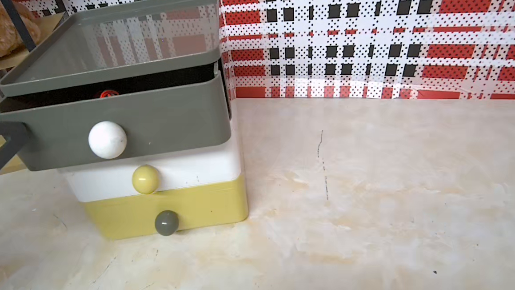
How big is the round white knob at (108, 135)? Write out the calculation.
Actual size: about 3.1 cm
Endpoints: (99, 156), (115, 123)
Apparent size = sqrt((115 - 99)^2 + (156 - 123)^2) = 37 px
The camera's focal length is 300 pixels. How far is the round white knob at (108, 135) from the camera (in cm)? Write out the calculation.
Depth = focal length * actual size / apparent size = 300 * 3.1 / 37 = 25.1 cm
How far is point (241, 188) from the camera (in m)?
0.363
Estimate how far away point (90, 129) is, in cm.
27.5
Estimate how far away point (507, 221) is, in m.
0.353
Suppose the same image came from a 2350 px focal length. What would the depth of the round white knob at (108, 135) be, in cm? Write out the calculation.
Depth = focal length * actual size / apparent size = 2350 * 3.1 / 37 = 196.9 cm
